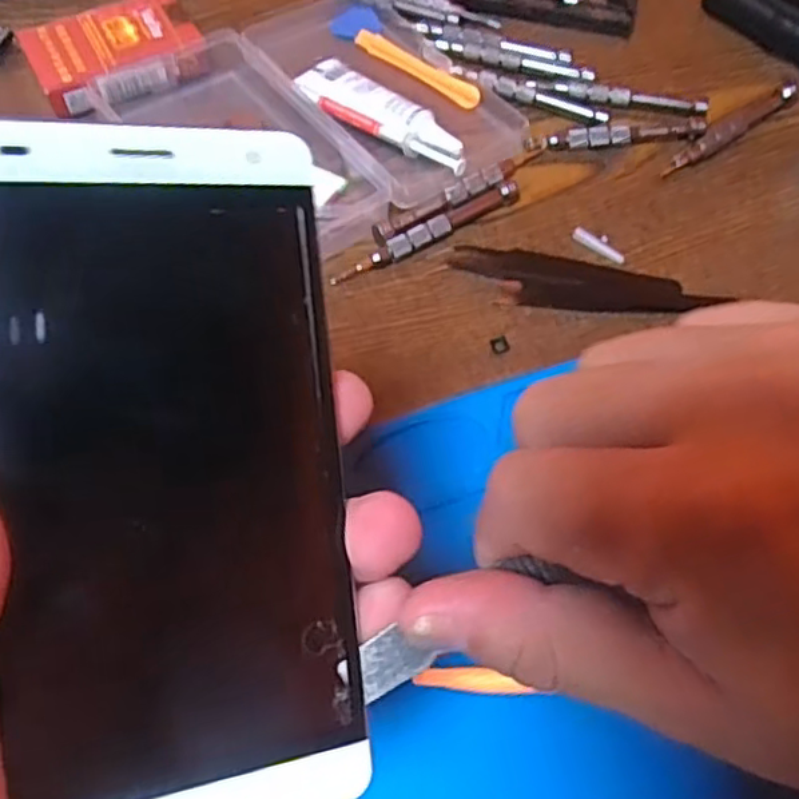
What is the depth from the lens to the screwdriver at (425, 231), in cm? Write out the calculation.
Opposite edges: (330, 279), (517, 184)
Actual size parallel to the image plane ≈ 10.0 cm
Apparent size = √((517 - 330)² + (279 - 184)²) = 210 px
Focal length ≈ 810 px
Depth = focal length · actual size / apparent size = 810 · 10.0 / 210 = 38.6 cm
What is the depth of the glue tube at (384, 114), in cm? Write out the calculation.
Opposite edges: (300, 73), (466, 165)
Actual size parallel to the image plane ≈ 9.7 cm
Apparent size = √((466 - 300)² + (165 - 73)²) = 190 px
Depth = focal length · actual size / apparent size = 810 · 9.7 / 190 = 41.4 cm
